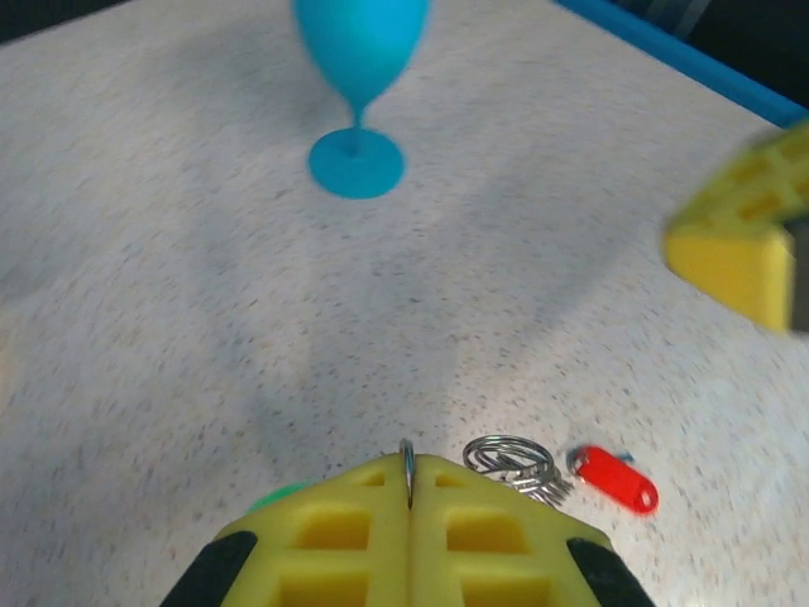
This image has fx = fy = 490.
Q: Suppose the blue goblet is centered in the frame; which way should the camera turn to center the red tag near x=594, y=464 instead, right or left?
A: Right.
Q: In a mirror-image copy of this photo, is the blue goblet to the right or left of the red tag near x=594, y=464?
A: Right.
